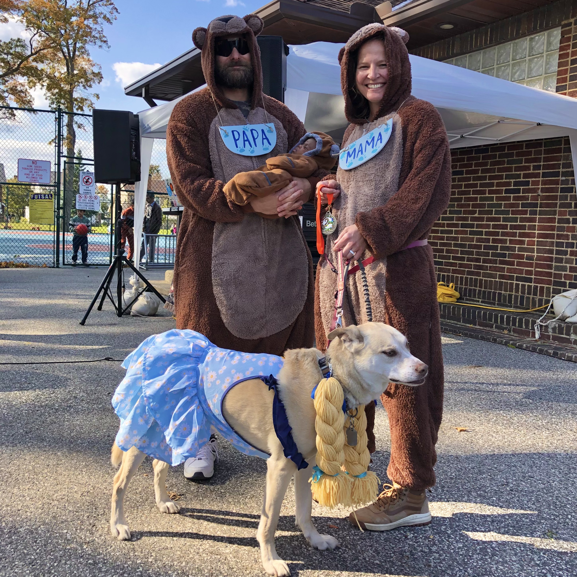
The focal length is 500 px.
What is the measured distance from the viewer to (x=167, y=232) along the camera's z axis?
1892cm

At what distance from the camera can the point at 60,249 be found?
1809cm

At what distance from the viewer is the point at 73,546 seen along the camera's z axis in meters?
2.01

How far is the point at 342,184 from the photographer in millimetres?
2318

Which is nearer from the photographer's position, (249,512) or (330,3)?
(249,512)

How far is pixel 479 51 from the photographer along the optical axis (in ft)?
24.9

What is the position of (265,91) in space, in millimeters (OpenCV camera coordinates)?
(-195, -1706, 4305)

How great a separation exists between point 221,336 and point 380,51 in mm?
1508

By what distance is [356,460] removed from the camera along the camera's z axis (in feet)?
6.41

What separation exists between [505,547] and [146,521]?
156 centimetres

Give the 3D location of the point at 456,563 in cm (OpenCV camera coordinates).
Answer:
(68, 111, 201)

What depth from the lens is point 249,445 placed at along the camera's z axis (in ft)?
6.54

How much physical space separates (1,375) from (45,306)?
3472mm

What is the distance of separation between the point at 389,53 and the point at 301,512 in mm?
1968

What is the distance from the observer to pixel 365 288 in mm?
2168

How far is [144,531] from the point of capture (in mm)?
2148

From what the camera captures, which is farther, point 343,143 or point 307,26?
point 307,26

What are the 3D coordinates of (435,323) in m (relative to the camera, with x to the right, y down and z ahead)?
(0.63, 0.15, 2.14)

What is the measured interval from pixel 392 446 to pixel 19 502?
1.74m

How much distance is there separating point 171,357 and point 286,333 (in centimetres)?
69

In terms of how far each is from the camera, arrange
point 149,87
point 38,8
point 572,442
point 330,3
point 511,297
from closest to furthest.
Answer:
point 572,442 → point 511,297 → point 330,3 → point 149,87 → point 38,8

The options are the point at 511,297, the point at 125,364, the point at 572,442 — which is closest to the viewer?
the point at 125,364

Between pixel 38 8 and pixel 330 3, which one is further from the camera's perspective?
pixel 38 8
